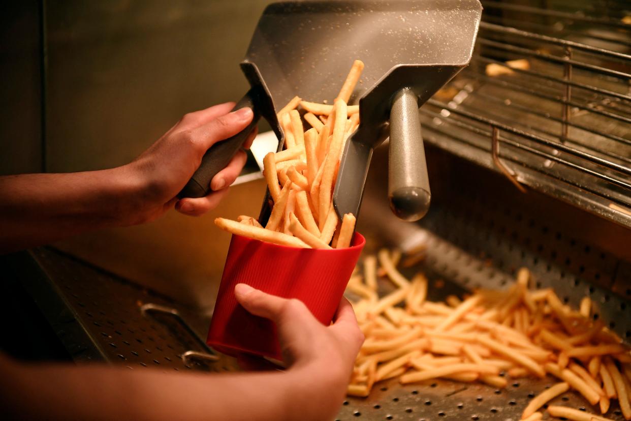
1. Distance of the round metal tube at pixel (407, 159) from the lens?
approximately 631 millimetres
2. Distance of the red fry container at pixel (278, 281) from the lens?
approximately 702 millimetres
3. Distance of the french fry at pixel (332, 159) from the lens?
approximately 728 millimetres
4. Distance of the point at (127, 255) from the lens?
approximately 1022 millimetres
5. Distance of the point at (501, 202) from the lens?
approximately 1068 millimetres
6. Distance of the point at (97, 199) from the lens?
approximately 817 millimetres
